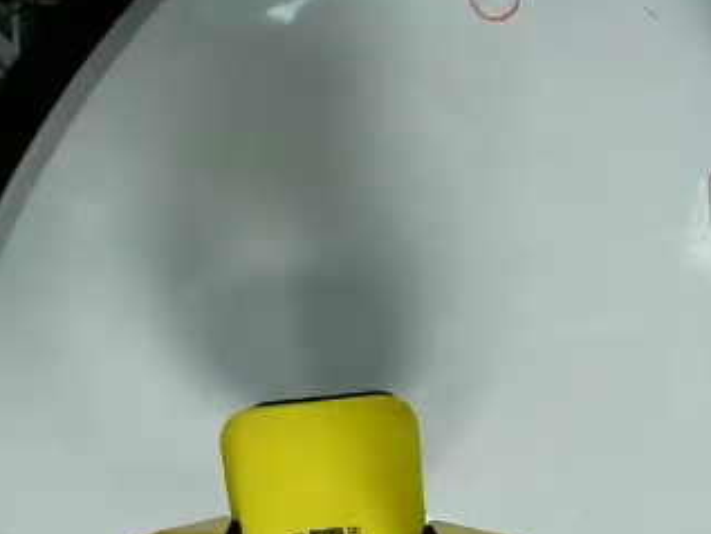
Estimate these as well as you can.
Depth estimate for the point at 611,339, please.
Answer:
about 0.188 meters
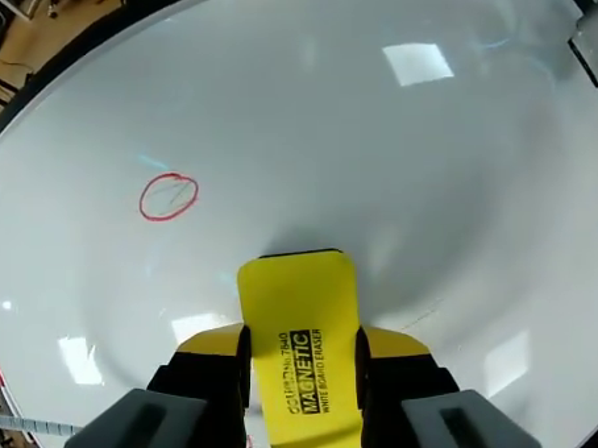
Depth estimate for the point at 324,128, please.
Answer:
about 0.139 meters
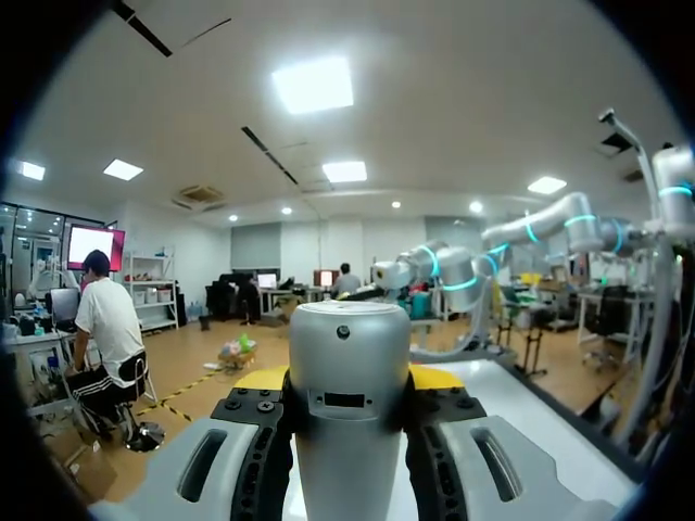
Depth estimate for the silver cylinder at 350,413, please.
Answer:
about 0.071 meters
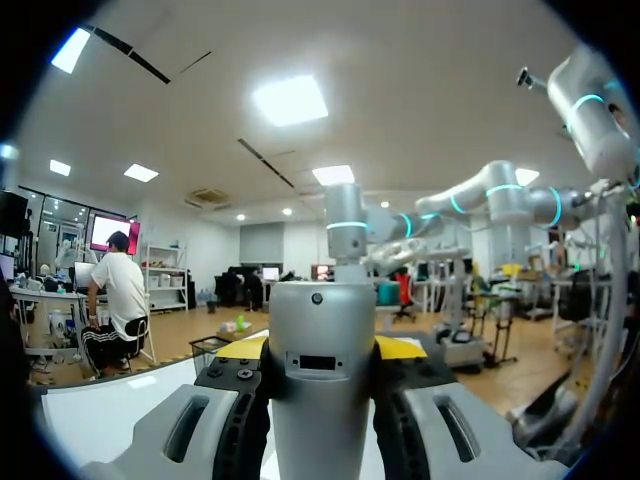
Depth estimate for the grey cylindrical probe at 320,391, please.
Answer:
about 0.070 meters
